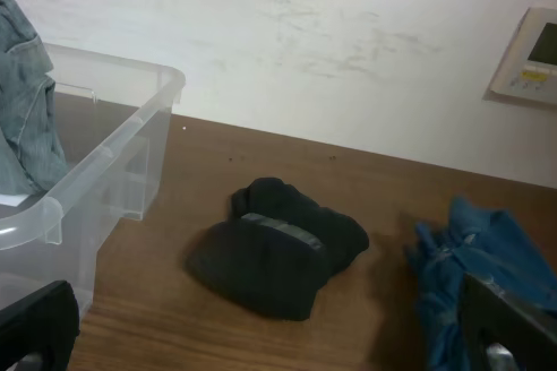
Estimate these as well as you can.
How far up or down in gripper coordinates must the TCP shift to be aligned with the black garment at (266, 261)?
123 millimetres down
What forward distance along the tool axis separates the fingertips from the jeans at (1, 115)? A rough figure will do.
236 millimetres
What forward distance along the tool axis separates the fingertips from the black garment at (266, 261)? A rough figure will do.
166 millimetres
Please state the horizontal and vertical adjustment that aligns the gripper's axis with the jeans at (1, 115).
221 millimetres to the left, 22 millimetres down
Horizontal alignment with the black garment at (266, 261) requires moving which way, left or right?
right
